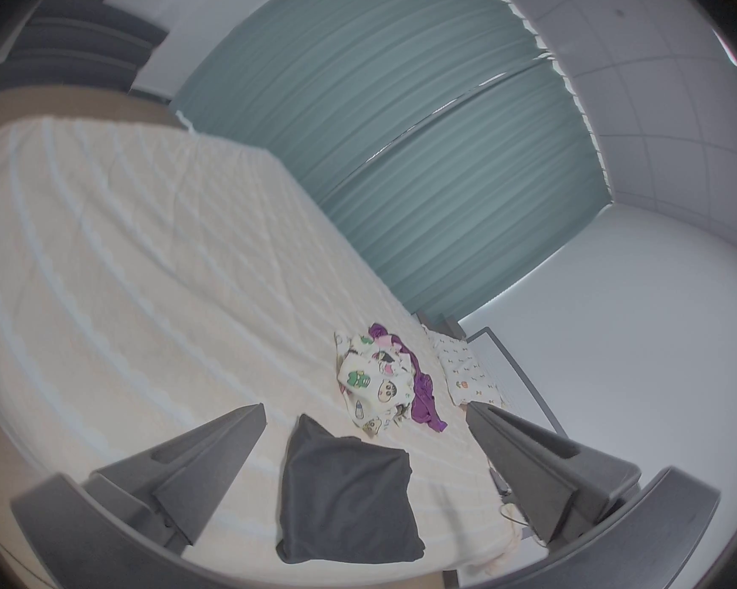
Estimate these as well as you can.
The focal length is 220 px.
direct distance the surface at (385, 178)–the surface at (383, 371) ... 147.6 cm
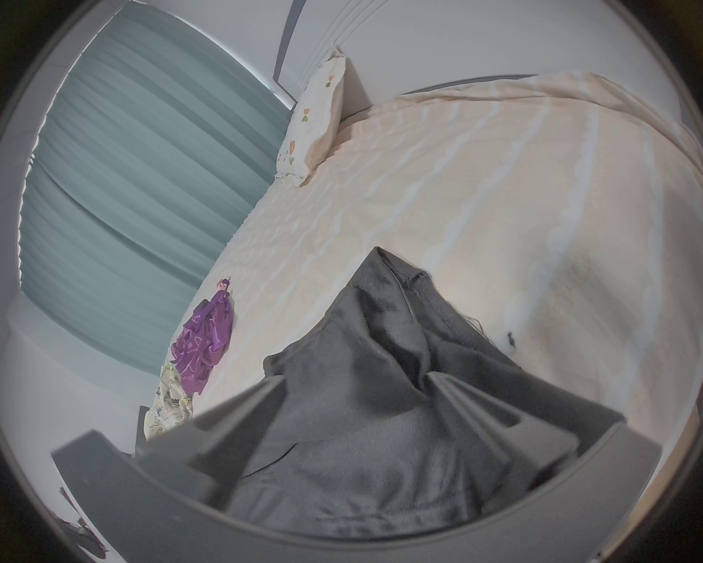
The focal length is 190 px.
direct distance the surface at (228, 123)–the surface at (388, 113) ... 128.7 cm
